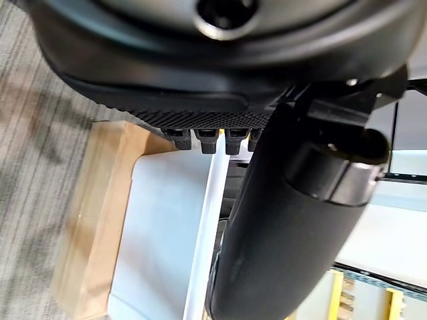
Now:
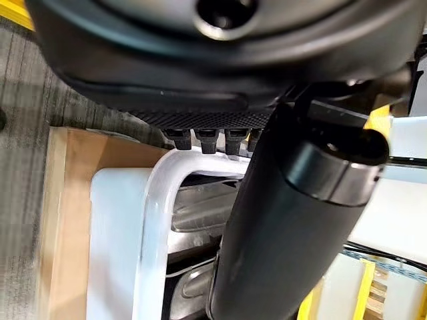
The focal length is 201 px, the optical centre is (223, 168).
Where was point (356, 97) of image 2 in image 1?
on the gripper
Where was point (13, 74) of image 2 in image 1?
hidden
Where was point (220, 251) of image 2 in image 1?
on the gripper
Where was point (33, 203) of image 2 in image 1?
[69, 184]
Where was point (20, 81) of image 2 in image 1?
hidden
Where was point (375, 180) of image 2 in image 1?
on the gripper
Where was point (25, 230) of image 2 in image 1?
[57, 207]
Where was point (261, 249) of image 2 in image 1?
on the gripper
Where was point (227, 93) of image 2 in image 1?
on the gripper
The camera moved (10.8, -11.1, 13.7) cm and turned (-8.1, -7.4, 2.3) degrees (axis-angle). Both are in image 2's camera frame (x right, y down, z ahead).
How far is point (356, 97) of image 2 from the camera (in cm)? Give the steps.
Match in image 1: it moves with the camera, so can't triangulate
Depth ~ 5.8 cm
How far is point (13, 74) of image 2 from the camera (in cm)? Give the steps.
Match in image 1: hidden, so can't triangulate
Depth ~ 44.4 cm
